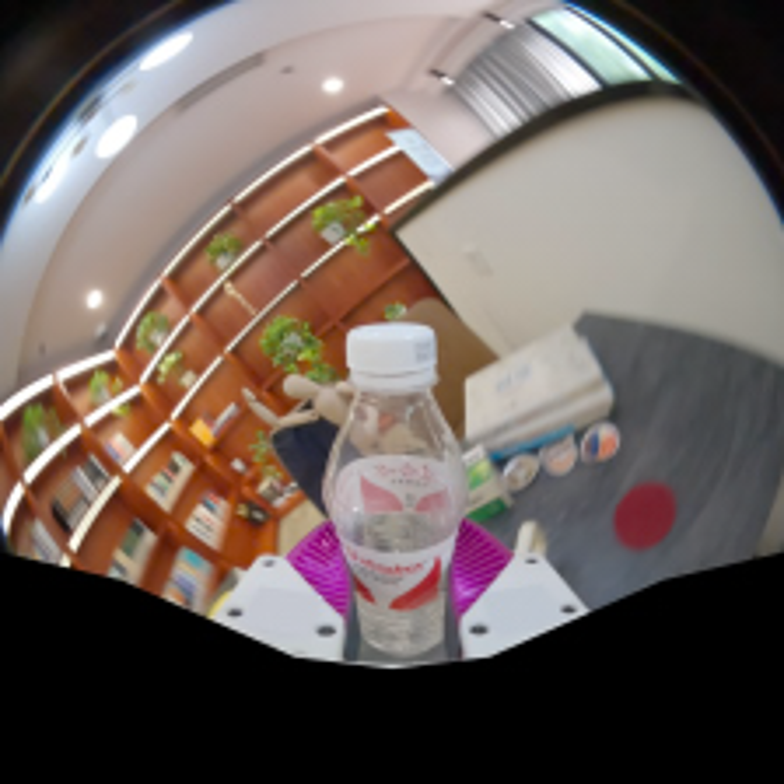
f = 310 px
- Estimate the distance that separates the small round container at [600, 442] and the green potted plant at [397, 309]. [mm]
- 2043 millimetres
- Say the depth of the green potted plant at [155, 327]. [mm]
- 1863 millimetres
